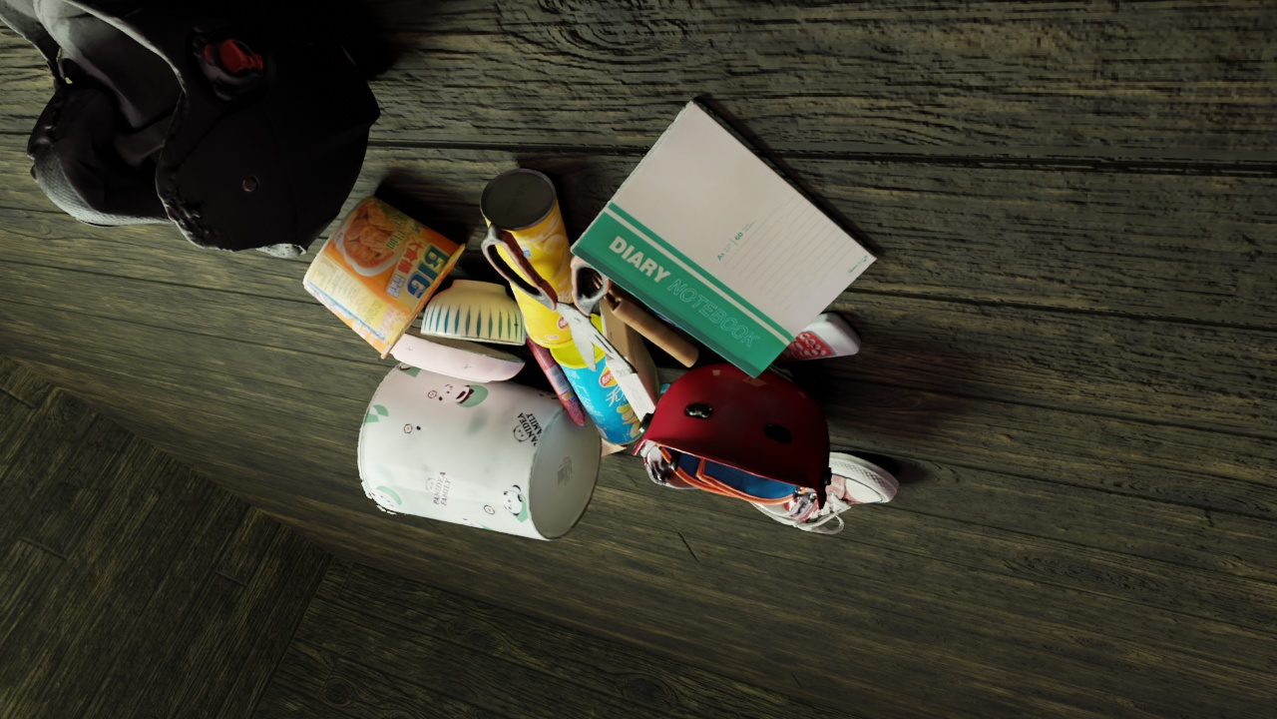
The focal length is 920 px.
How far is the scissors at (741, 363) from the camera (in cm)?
89.8
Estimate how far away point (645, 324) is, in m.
0.908
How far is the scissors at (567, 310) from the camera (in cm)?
84.6
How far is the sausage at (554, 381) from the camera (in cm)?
112.6
